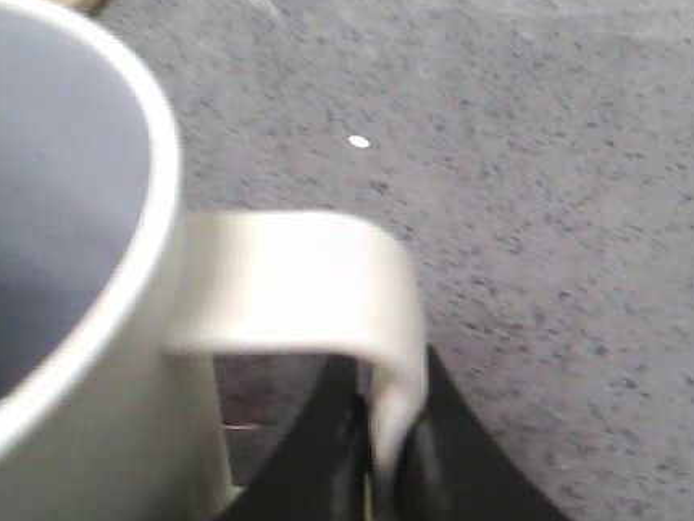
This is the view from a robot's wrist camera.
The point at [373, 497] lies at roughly 3.8 in from the camera.
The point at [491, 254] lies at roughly 8.5 in from the camera.
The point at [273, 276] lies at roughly 3.4 in from the camera.
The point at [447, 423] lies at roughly 3.6 in from the camera.
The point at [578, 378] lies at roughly 7.4 in from the camera.
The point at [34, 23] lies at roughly 3.9 in from the camera.
